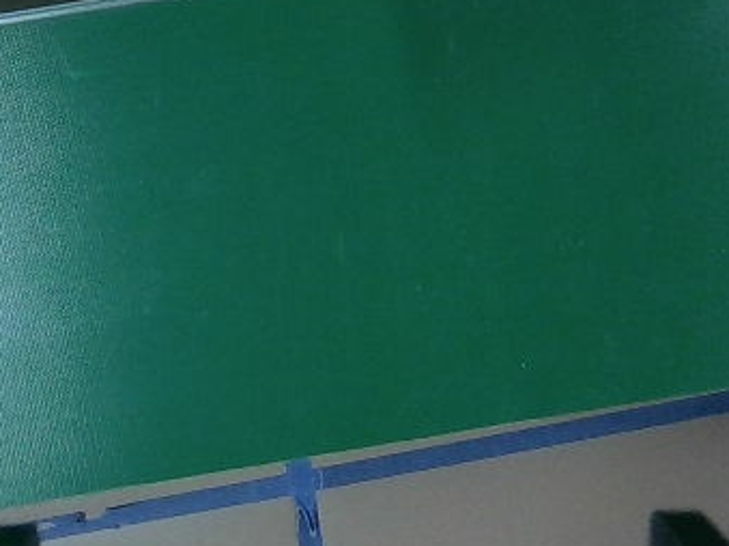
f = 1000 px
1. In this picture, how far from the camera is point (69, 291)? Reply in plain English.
Its depth is about 0.288 m.
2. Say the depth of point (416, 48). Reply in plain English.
Looks like 0.276 m.
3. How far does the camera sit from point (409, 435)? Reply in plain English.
Point (409, 435) sits about 0.319 m away.
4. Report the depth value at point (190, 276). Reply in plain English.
Its depth is about 0.291 m.
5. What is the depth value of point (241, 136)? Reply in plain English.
0.278 m or so.
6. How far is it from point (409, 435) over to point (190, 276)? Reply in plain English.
Looks like 0.086 m.
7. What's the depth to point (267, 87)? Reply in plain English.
0.274 m, roughly.
